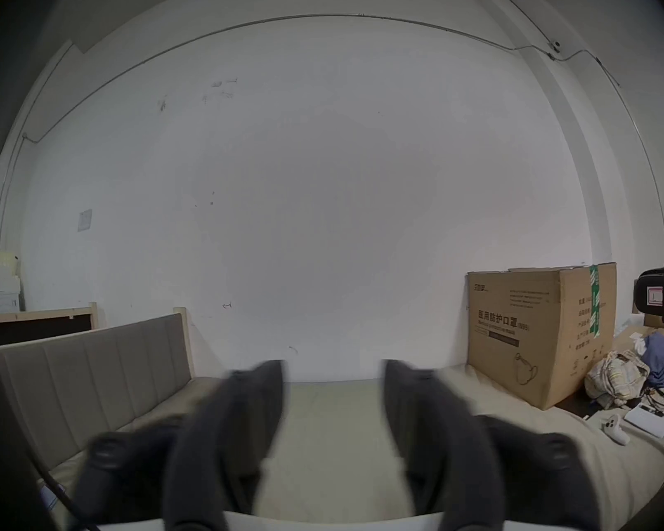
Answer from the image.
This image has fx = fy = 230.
What is the distance between the camera and the spot at pixel 474,109?
A. 30.6 inches
B. 46.8 inches
B
The spot at pixel 310,262 is how far from the spot at pixel 339,369?
A. 48.6 inches
B. 22.2 inches
B
Where along the depth axis is the spot at pixel 300,77, counting from the camera?
A. 47.2 inches
B. 96.7 inches
A
distance camera the spot at pixel 339,369
A. 78.2 inches
B. 138.1 inches
C. 25.1 inches
D. 44.3 inches
D
Could you work out the distance between the spot at pixel 197,91 and the spot at pixel 147,284?
A. 54.1 inches
B. 91.4 inches
C. 261.0 inches
D. 154.5 inches
A
What's the range from the camera to the spot at pixel 197,91?
A. 47.1 inches
B. 98.0 inches
C. 67.9 inches
A
What is the distance between the camera and the spot at pixel 310,262?
A. 21.0 inches
B. 97.4 inches
C. 45.3 inches
C
Camera-to-spot at pixel 147,284 range?
A. 81.9 inches
B. 44.8 inches
C. 149.7 inches
B
